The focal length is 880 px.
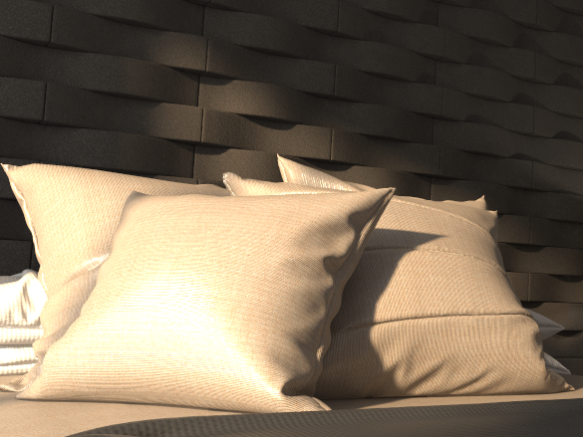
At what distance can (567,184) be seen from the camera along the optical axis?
10.3 ft

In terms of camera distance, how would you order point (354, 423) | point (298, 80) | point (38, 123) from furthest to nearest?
point (298, 80)
point (38, 123)
point (354, 423)

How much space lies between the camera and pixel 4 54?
231 centimetres

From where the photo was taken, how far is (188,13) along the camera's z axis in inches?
99.8

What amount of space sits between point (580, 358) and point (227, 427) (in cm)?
232

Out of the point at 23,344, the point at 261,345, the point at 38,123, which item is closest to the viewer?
the point at 261,345

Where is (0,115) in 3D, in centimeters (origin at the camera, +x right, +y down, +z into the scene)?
(-69, -25, 230)

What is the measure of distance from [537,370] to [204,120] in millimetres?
1261

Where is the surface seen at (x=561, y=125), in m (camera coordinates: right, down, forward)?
(0.99, -0.34, 3.12)

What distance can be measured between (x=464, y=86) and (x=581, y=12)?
65 centimetres

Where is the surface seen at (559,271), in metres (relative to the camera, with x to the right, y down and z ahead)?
(0.95, 0.19, 3.04)

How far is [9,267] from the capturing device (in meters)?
2.28

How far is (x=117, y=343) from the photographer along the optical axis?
1.38 m

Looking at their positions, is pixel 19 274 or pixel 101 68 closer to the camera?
pixel 19 274

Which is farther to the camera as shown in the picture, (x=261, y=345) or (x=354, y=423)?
(x=261, y=345)

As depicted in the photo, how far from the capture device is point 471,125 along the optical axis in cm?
291

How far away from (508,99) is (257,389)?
6.57ft

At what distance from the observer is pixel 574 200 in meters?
3.08

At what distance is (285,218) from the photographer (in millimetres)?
1458

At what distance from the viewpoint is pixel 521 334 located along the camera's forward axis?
160 centimetres

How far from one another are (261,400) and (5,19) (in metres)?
1.43

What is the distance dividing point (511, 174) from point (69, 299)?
1765 millimetres

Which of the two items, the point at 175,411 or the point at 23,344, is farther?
the point at 23,344
